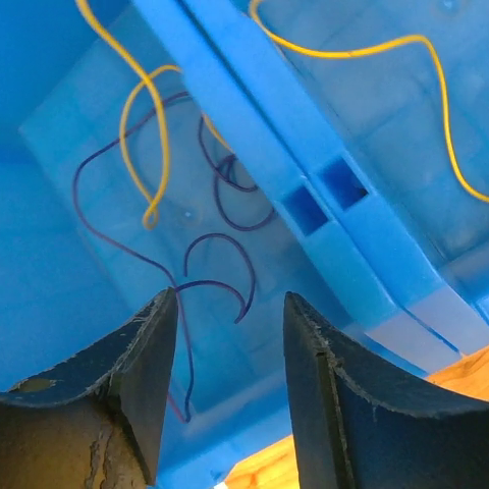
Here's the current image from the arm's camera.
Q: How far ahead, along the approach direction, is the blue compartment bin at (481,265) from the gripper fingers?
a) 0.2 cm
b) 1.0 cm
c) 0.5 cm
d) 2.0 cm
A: d
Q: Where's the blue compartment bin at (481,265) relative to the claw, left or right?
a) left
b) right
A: b
